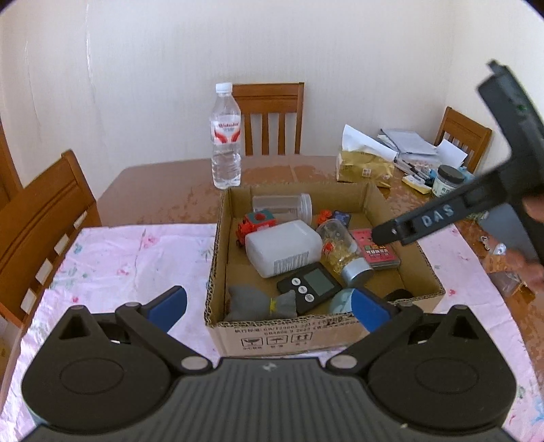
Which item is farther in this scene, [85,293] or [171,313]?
[85,293]

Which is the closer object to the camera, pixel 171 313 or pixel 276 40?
pixel 171 313

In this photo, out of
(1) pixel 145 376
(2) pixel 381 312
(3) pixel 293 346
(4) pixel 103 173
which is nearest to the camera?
(1) pixel 145 376

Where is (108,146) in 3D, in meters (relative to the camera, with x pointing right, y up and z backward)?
(-0.907, 0.462, -1.177)

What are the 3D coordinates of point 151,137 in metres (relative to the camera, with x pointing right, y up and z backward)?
(-0.623, 0.483, -1.189)

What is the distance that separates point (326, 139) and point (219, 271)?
1201 millimetres

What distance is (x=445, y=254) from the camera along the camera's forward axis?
368mm

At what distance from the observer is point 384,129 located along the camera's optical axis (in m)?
1.270

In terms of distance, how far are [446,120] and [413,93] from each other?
257 mm

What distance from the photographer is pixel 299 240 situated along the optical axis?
0.310 m

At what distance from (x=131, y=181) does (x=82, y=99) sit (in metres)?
0.976

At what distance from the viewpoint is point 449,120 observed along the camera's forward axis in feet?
3.585

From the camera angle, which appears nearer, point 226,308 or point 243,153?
point 226,308

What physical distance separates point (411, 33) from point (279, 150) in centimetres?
103.8

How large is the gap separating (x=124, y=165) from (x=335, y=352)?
56.90 inches

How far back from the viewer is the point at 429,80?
1.068 meters

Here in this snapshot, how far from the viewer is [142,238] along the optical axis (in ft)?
1.297

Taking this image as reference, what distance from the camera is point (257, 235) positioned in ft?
1.045

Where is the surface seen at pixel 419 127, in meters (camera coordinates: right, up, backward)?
(0.919, 0.616, -1.261)

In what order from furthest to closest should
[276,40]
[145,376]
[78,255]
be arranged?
[276,40] > [78,255] > [145,376]

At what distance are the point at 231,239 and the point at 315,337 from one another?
7.94 inches

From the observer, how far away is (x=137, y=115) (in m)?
1.105

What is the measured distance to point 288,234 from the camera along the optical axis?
1.040ft
